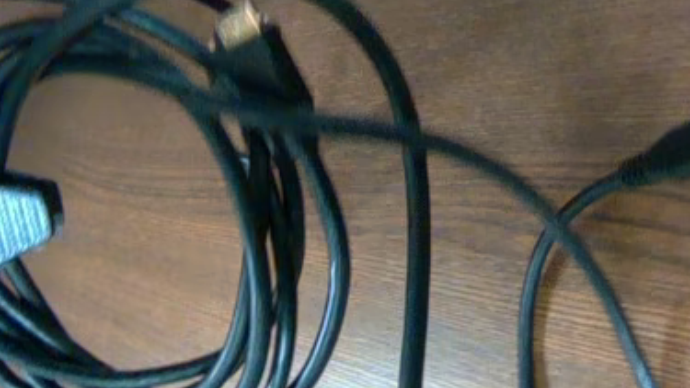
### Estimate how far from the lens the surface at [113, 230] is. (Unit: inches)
19.1 in.

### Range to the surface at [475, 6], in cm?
26.8 cm.

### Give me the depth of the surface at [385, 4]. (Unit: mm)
309 mm.

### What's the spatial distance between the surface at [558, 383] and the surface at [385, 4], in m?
0.202 m.

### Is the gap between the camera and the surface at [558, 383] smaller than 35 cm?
Yep.

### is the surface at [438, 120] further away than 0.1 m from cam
Yep.

